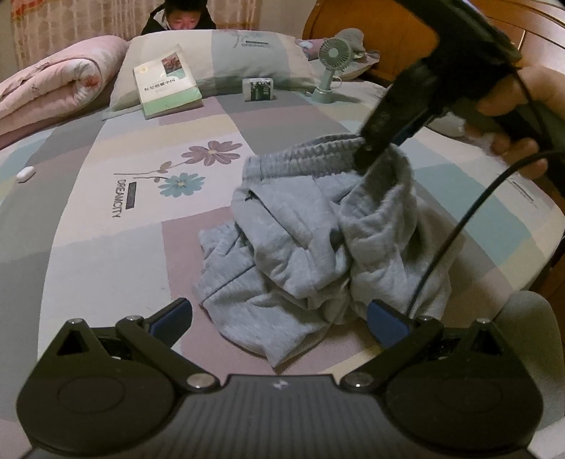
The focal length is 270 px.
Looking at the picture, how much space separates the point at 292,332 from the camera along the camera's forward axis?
205mm

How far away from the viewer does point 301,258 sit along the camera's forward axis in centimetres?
19.2

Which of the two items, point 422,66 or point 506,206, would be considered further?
point 506,206

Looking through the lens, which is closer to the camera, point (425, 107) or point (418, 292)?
point (425, 107)

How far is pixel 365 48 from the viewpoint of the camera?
1028 mm

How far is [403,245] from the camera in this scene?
19.1cm

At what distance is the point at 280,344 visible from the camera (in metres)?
0.20

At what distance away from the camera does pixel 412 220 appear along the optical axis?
18.9 centimetres

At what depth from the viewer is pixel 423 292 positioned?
0.607ft

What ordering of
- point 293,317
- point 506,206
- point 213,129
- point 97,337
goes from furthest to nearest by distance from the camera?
point 213,129 → point 506,206 → point 293,317 → point 97,337

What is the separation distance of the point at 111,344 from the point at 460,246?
26.9 cm

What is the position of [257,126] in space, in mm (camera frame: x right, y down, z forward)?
(-53, -224, 555)

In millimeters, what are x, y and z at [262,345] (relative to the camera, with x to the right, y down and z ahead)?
(-16, 91, 197)

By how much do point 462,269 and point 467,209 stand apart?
15.3 centimetres

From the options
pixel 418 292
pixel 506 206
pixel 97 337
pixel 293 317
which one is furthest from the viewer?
pixel 506 206

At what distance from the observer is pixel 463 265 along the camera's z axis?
0.964ft

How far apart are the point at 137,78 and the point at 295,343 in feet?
2.69

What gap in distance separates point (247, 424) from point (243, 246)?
8.28 inches

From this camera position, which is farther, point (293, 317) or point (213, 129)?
point (213, 129)

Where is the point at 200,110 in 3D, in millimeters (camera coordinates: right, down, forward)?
(-217, -317, 642)

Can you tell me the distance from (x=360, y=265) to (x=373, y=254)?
0.01 meters

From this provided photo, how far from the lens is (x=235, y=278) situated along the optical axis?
228 mm

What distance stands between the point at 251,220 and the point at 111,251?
0.20m
